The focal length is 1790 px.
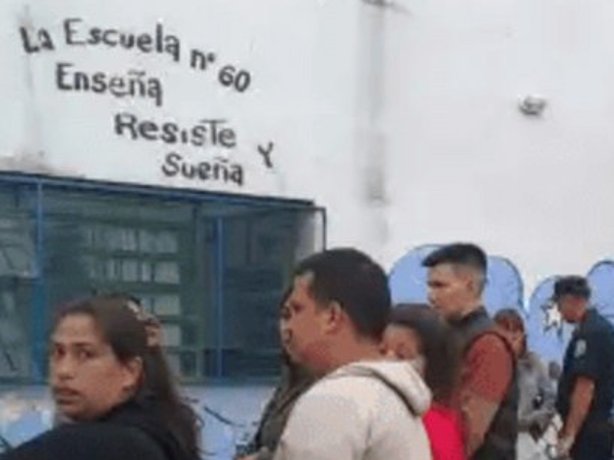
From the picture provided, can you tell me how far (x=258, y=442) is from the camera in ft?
20.0

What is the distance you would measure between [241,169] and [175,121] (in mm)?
509

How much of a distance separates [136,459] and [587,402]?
615 centimetres

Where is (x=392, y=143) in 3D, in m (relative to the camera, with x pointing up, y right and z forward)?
(0.53, 0.52, 11.02)

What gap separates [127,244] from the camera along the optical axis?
393 inches

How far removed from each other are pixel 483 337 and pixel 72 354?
10.2 feet

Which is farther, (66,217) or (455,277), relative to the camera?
(66,217)

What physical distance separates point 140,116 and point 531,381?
8.53ft

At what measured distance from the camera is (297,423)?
3.67 m

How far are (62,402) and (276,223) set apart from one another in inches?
267

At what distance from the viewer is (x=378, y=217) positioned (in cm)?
1092

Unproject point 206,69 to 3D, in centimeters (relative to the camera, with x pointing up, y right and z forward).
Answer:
(89, -55, 1013)

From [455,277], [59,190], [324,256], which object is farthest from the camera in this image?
[59,190]

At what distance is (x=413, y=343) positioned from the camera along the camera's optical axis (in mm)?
5449

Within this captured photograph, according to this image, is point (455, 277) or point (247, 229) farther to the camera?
point (247, 229)

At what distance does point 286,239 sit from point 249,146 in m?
0.66

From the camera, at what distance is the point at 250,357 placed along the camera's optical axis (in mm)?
10484

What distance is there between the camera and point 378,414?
3705 millimetres

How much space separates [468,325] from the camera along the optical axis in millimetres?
6565

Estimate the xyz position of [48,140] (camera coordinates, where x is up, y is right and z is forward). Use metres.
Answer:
(0.46, -1.33, 9.51)

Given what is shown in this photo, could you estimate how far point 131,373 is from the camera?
3.85 m

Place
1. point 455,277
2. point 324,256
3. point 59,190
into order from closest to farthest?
1. point 324,256
2. point 455,277
3. point 59,190

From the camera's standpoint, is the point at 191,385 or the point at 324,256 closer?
the point at 324,256
